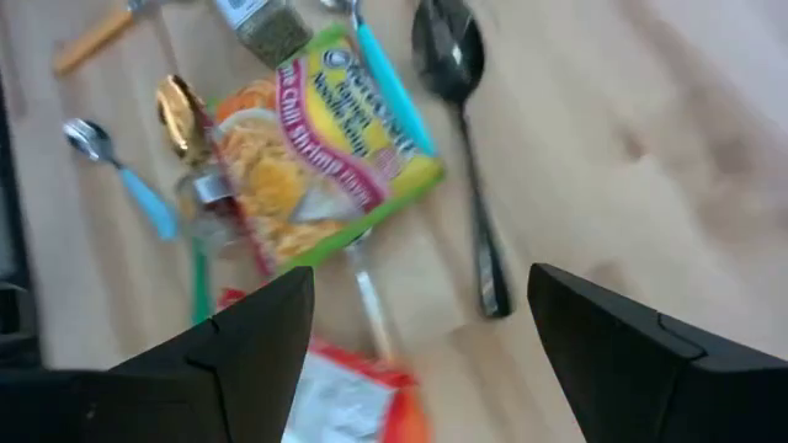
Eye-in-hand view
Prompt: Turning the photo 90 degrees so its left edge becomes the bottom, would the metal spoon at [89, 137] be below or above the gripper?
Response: Below.

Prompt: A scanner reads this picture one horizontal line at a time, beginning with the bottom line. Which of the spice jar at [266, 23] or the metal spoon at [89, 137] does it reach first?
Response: The metal spoon.

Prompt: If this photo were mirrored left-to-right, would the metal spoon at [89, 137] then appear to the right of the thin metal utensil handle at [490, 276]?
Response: Yes.

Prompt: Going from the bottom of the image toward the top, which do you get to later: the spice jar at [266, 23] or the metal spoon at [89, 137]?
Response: The spice jar.

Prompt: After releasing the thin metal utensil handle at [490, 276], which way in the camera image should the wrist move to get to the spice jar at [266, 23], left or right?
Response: Left.

